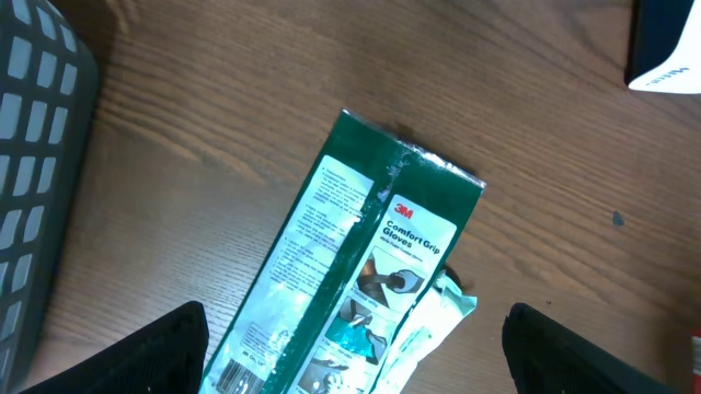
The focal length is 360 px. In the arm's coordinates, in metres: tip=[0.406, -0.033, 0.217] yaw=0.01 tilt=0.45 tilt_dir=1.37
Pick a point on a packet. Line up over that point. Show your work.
Packet: pixel (386, 201)
Going straight down, the gripper lands at: (326, 232)
Gap right in the image ≈ 0.049 m
Gap up in the image ≈ 0.027 m
Image right, in the arm's axes = (cos(yaw), sin(yaw)) = (cos(0.01), sin(0.01)) = (1.000, 0.010)
Image up, in the arm's axes = (-sin(yaw), cos(yaw)) = (-0.010, 1.000)
Move = gap right · image right + gap up · image up = 0.049 · (1.000, 0.010) + 0.027 · (-0.010, 1.000) = (0.049, 0.027) m
Target = tip + move = (0.406, -0.033) + (0.049, 0.027) = (0.455, -0.006) m
Length of the move = √(0.049² + 0.027²) = 0.056 m
Lined up before moving (within 0.02 m)? 0.056 ≥ 0.02, so no
